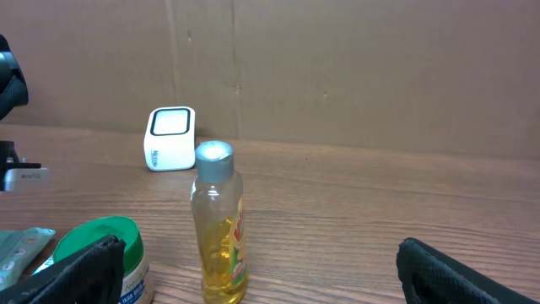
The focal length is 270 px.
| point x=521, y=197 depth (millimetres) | 447 |
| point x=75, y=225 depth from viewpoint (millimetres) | 375 |
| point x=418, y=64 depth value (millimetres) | 528 |
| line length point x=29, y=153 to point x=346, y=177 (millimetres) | 661 |
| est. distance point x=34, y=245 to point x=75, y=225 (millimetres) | 66 |
